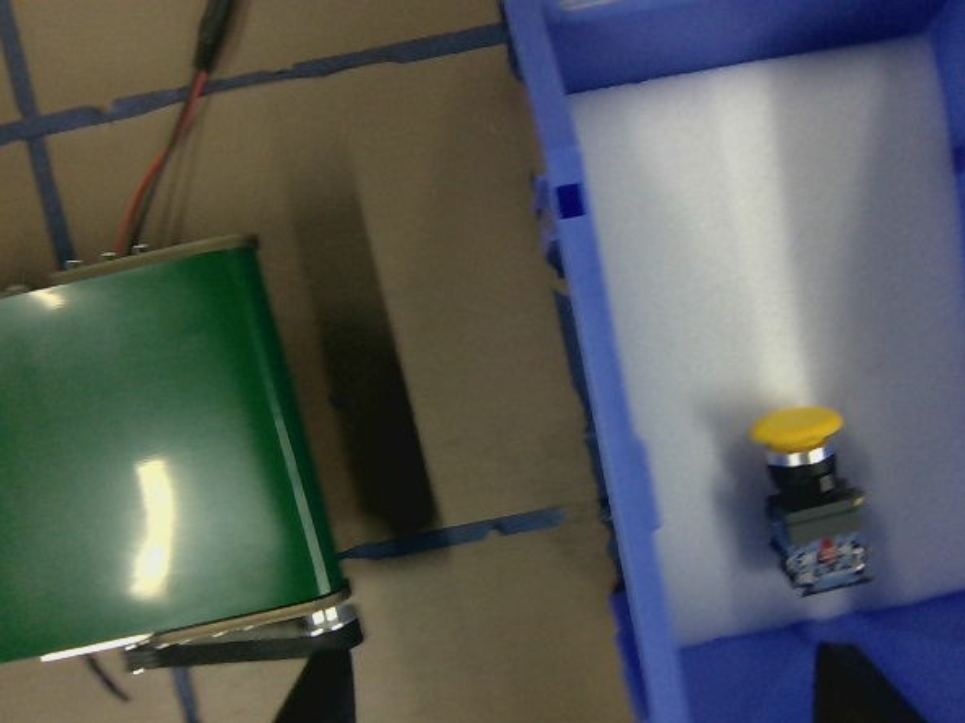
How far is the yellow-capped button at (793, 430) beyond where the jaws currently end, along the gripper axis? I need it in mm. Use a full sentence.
The forward distance from the fingertips along the tool axis to the yellow-capped button at (793, 430) is 175 mm.

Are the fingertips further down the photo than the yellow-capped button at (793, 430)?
Yes.

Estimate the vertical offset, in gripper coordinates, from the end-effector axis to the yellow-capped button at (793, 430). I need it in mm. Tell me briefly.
You'd move 21 mm up.

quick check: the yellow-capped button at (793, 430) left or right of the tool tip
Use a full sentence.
Horizontally, the yellow-capped button at (793, 430) is offset from the gripper to the right.

